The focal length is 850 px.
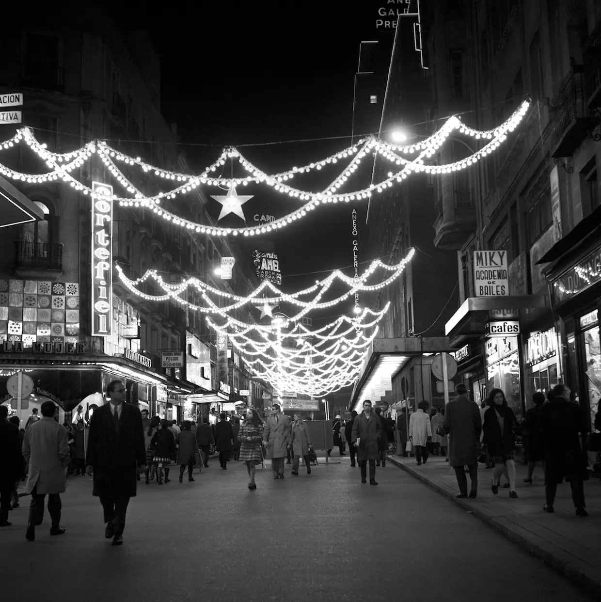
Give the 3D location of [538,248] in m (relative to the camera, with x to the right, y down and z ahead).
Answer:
(5.63, -1.23, 20.02)

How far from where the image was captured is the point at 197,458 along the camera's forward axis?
24.9m

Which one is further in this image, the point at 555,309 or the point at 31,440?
the point at 555,309

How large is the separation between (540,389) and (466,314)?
2556mm

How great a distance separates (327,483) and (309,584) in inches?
492

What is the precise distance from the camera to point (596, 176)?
15.9 metres

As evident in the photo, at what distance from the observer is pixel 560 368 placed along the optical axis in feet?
58.7

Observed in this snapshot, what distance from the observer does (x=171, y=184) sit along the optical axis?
2004 inches

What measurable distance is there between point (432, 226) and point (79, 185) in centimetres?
2265

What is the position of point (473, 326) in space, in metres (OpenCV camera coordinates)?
(5.29, 0.78, 25.91)

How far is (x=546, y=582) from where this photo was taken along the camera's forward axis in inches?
263

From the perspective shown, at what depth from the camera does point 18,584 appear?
689 centimetres

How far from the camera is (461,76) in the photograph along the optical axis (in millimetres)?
31250

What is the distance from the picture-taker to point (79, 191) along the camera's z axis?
34.5 metres

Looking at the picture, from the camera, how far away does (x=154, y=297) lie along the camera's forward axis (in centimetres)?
3697

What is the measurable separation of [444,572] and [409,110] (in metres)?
40.2

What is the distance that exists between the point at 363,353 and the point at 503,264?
144 feet

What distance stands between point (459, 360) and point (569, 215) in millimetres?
14584

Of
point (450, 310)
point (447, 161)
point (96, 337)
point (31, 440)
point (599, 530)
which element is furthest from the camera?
point (450, 310)

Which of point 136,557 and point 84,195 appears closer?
point 136,557

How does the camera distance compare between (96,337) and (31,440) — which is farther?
(96,337)

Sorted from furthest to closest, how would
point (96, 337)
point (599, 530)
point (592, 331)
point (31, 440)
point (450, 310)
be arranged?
point (450, 310), point (96, 337), point (592, 331), point (31, 440), point (599, 530)

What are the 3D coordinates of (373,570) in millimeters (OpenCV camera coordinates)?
(626, 2299, 7219)
